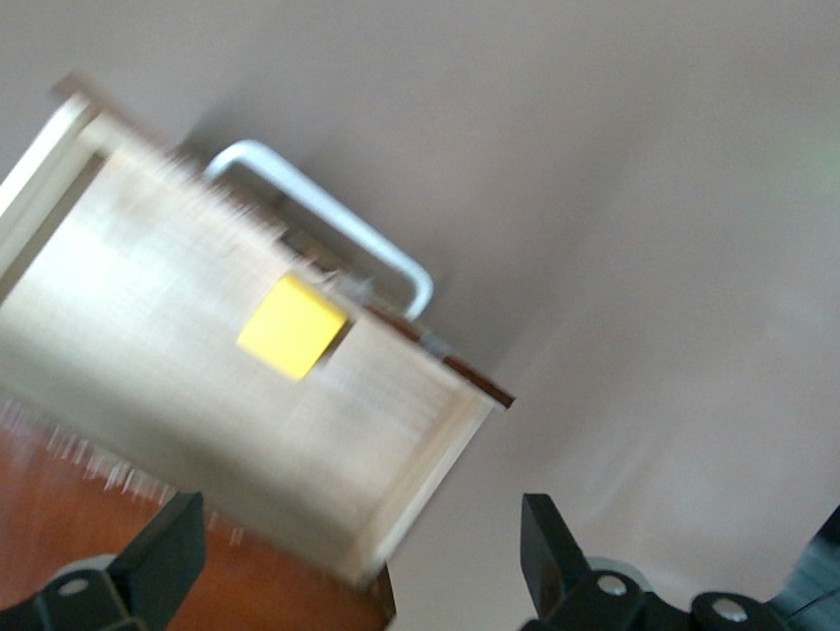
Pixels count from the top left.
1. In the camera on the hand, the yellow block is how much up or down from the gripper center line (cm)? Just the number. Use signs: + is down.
-2.9
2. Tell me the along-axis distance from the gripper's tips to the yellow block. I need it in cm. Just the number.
18.9
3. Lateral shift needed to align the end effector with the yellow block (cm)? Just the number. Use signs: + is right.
-5.8
